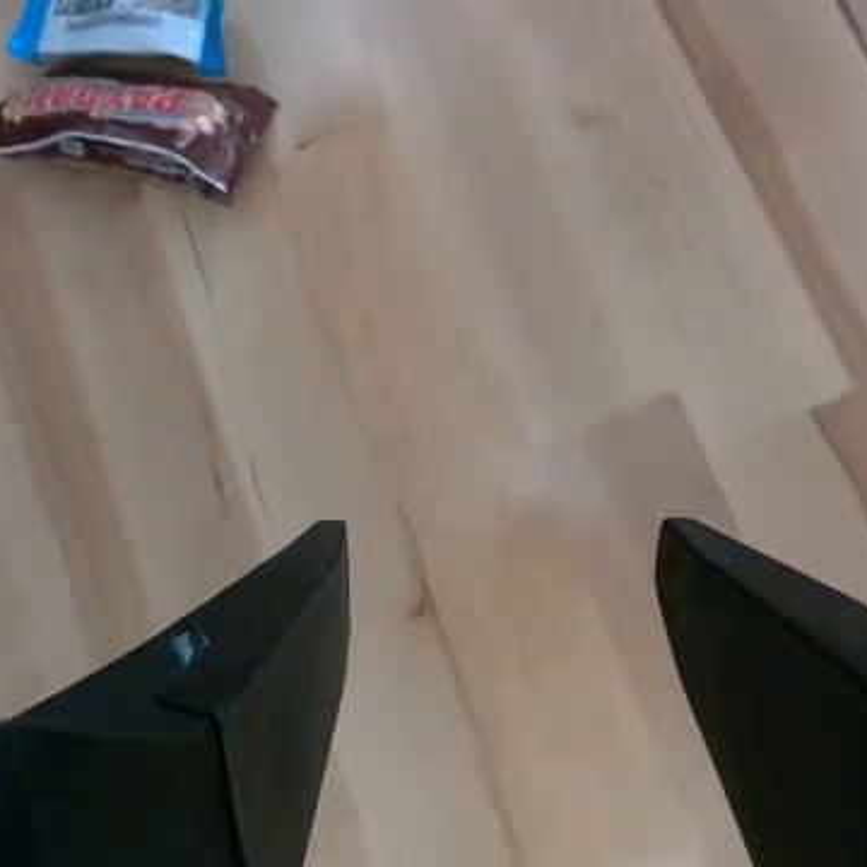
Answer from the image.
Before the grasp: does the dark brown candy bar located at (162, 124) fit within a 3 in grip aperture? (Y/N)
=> Y
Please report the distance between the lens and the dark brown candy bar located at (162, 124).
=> I'd say 24 cm.
